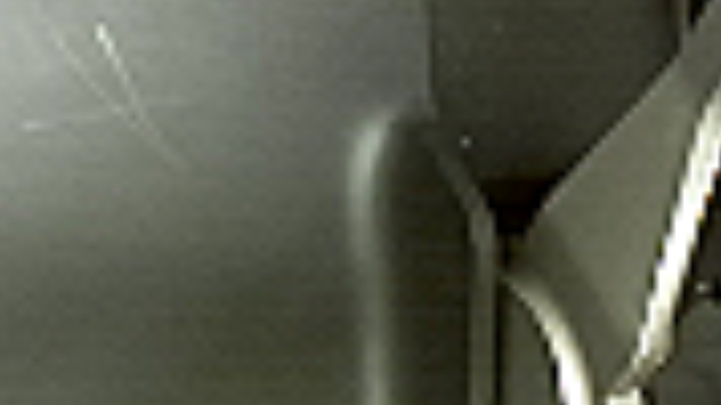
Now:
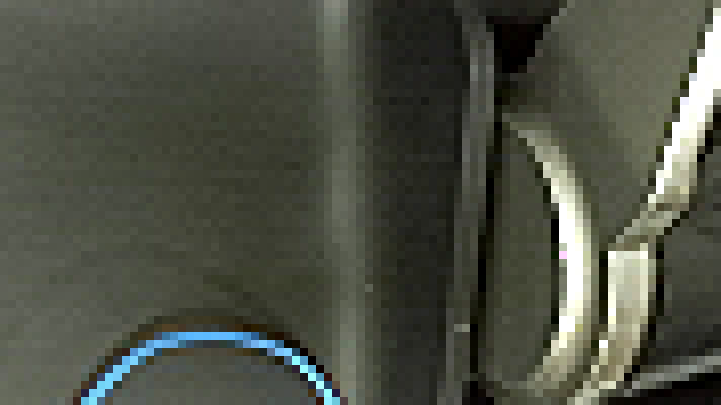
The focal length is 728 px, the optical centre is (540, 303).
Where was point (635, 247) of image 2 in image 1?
[626, 393]
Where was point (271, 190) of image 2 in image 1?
[311, 355]
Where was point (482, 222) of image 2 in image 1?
[492, 367]
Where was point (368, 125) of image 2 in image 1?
[391, 293]
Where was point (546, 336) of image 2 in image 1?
out of view
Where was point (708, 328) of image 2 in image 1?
out of view
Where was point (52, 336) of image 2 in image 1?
out of view
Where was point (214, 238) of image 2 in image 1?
[265, 402]
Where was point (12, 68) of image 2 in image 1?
[103, 284]
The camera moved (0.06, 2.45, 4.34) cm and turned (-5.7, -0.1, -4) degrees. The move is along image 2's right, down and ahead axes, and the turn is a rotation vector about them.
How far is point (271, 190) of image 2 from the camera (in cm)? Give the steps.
Match in image 1: (311, 355)
Lens distortion: small
Without the rotation = (311, 355) rotated by (5.7, 0.1, 4) degrees = (312, 267)
Shift in y = 267 - 190 = 77 px
Pixels from centre = 267 - 303 = -36 px
Depth = (focal length · move down - pixels from centre · move ahead) / shift = (728 · 2.45 - (-36) · 4.34) / 77 = (1783.6 - (-156.24)) / 77 = 1939.84 / 77 = 25.2 cm
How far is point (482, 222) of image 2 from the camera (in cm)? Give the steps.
Match in image 1: (492, 367)
Lens distortion: small
Without the rotation = (492, 367) rotated by (5.7, 0.1, 4) degrees = (492, 291)
Shift in y = 291 - 222 = 69 px
Pixels from centre = 291 - 303 = -12 px
Depth = (focal length · move down - pixels from centre · move ahead) / shift = (728 · 2.45 - (-12) · 4.34) / 69 = (1783.6 - (-52.08)) / 69 = 1835.68 / 69 = 26.6 cm
